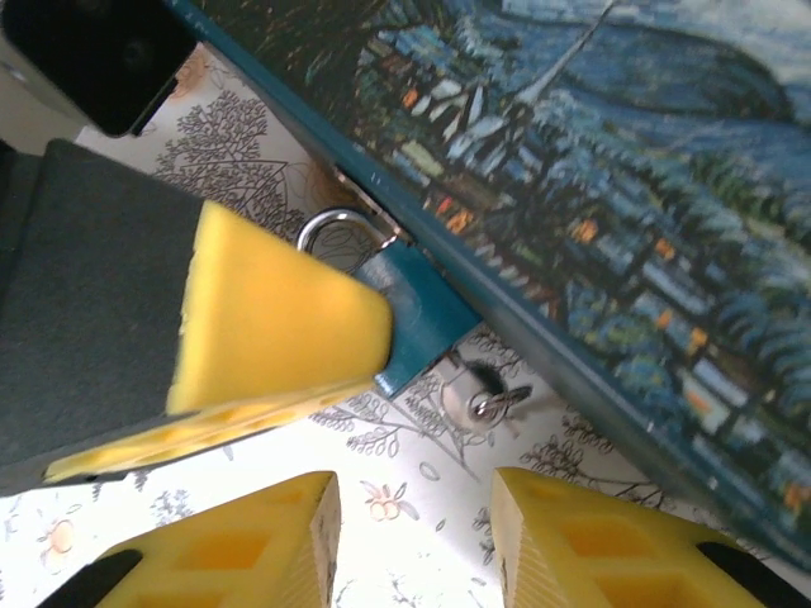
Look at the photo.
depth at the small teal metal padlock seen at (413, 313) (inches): 4
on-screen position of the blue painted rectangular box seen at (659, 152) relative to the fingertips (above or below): above
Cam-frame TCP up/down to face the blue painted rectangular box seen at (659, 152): up
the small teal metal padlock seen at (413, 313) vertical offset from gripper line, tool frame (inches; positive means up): 1
